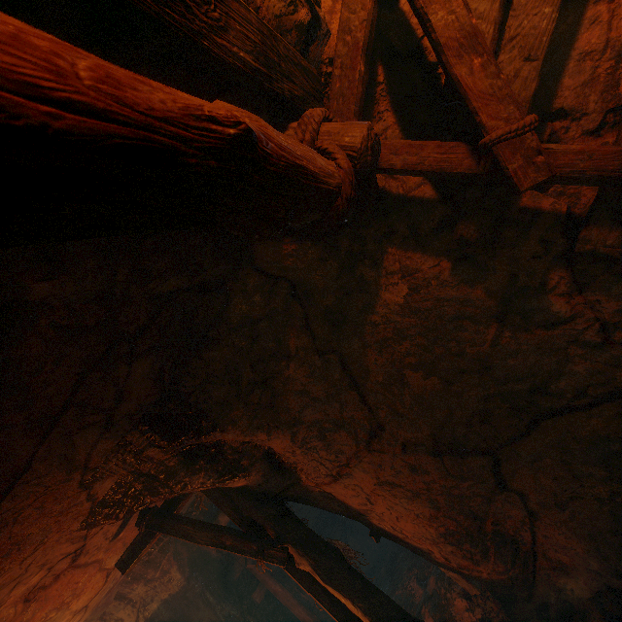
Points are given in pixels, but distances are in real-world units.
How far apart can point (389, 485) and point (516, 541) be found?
1.51 meters

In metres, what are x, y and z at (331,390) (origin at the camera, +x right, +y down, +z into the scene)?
(0.22, 0.83, 3.27)

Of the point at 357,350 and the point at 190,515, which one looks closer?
the point at 357,350

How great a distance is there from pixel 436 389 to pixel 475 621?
4.03 meters

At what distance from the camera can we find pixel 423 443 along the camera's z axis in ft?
9.96

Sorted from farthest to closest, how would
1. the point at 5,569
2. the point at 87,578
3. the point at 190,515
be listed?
the point at 190,515
the point at 87,578
the point at 5,569

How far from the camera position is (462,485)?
307cm

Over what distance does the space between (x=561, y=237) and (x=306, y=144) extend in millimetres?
1814

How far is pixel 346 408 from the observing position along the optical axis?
325cm

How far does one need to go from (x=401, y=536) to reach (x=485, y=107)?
4083 millimetres

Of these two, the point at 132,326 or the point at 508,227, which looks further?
the point at 508,227

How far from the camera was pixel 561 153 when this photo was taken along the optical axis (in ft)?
5.54

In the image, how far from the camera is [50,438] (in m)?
1.94

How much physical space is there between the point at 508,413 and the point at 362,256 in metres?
1.89

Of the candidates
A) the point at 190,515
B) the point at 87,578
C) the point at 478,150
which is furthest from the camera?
the point at 190,515

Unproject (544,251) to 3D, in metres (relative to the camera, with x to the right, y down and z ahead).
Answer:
(1.62, -0.41, 2.16)

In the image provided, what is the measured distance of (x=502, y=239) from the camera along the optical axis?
2.25 m

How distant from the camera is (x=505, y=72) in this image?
1838mm

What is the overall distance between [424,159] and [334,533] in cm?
1005

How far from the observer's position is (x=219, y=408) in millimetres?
3197

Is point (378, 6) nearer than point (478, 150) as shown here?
No

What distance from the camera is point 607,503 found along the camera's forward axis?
8.63 ft

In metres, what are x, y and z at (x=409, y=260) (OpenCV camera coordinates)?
(0.80, -0.41, 2.53)
